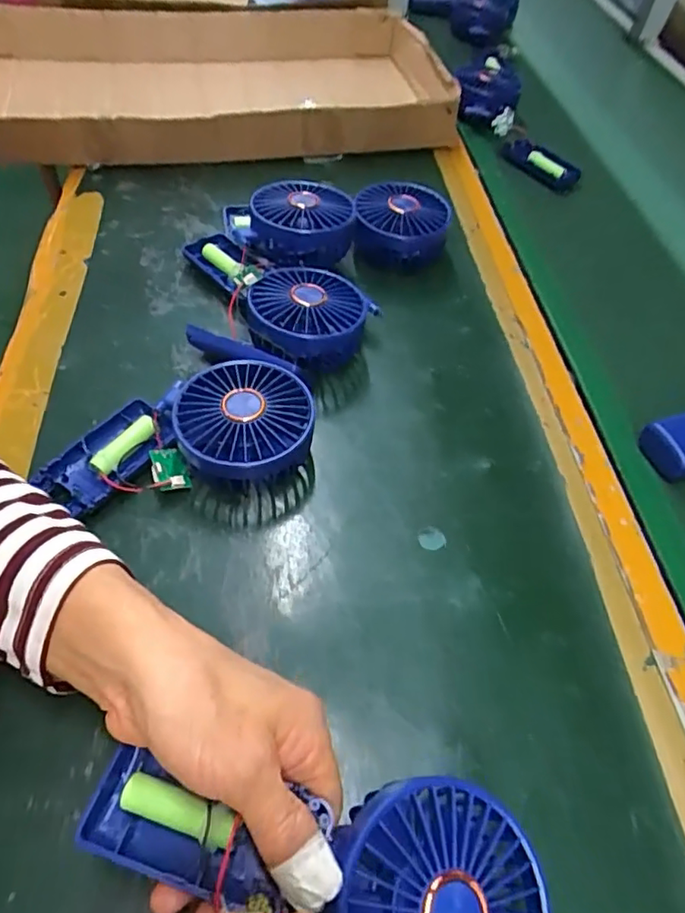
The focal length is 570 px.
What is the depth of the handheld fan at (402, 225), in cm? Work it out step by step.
Opposite edges: (355, 224), (450, 224)
Physical span ≈ 8.6 cm
Span in pixels = 450 - 355 = 95 px
Depth = focal length · physical span / span in pixels = 570 · 8.6 / 95 = 51.6 cm
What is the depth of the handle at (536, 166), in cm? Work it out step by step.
Opposite edges: (504, 143), (575, 187)
Physical span ≈ 9.7 cm
Span in pixels = √((575 - 504)² + (187 - 143)²) = 84 px
Depth = focal length · physical span / span in pixels = 570 · 9.7 / 84 = 65.8 cm
